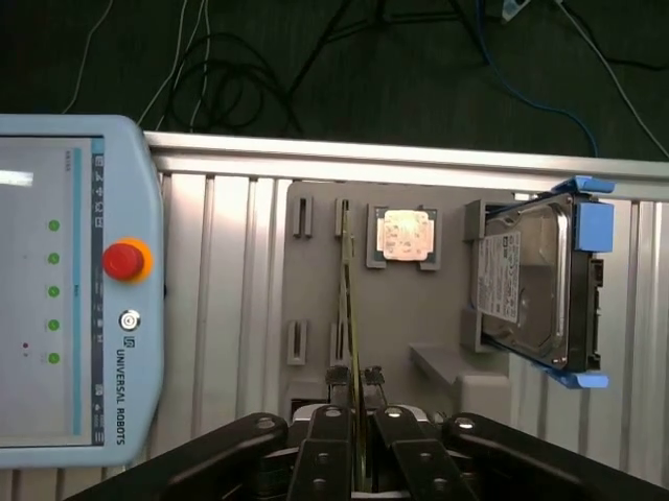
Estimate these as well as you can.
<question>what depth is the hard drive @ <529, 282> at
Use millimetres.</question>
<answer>261 mm.</answer>
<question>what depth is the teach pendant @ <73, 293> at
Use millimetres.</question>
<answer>343 mm.</answer>
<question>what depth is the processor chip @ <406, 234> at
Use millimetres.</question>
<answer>358 mm.</answer>
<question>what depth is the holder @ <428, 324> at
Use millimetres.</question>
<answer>369 mm.</answer>
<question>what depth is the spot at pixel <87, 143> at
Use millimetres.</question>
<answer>344 mm.</answer>
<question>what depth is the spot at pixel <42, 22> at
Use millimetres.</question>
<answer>1231 mm.</answer>
